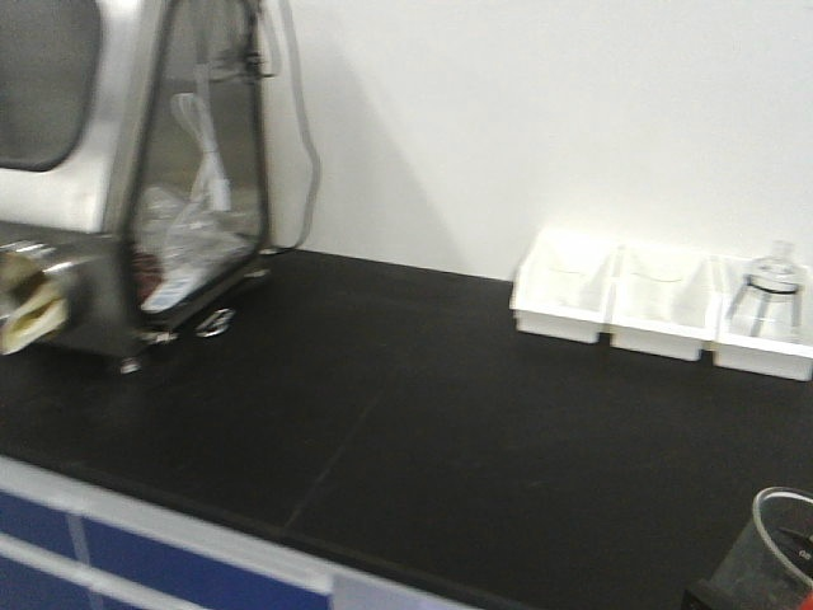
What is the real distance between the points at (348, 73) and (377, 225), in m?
0.319
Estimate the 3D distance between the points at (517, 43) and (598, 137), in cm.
22.6
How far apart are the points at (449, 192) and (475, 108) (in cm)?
17.4
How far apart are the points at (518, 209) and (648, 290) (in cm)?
29.4
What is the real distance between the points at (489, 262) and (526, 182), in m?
0.185
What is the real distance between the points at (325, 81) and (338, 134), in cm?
10.6
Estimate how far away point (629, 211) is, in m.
1.171
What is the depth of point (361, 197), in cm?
136.2
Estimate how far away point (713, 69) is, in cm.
103.3
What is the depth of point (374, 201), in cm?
135.2
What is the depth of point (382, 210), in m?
1.355
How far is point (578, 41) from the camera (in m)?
1.094
